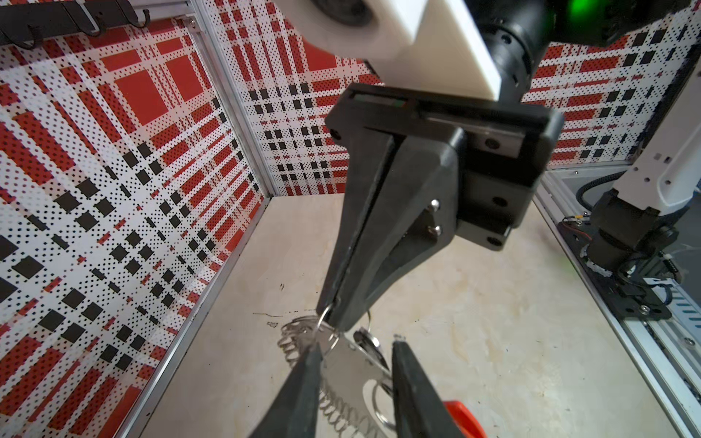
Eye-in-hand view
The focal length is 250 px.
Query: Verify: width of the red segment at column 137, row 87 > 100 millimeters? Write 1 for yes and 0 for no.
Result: 0
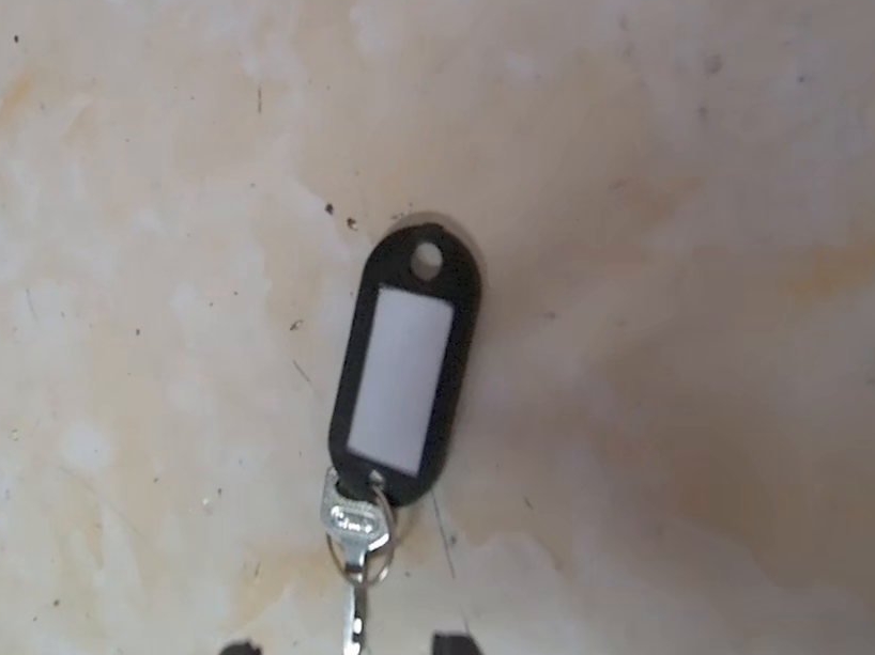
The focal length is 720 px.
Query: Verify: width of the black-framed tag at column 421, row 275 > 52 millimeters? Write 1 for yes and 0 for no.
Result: 0
